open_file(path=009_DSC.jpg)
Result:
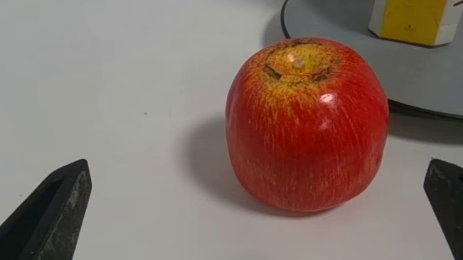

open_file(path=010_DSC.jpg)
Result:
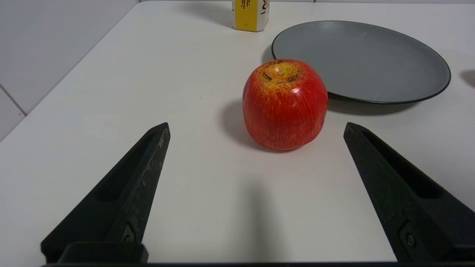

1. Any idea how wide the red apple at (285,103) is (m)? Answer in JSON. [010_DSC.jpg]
{"estimate_m": 0.072}
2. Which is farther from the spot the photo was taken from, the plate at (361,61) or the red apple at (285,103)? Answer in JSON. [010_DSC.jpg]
{"estimate": "plate"}
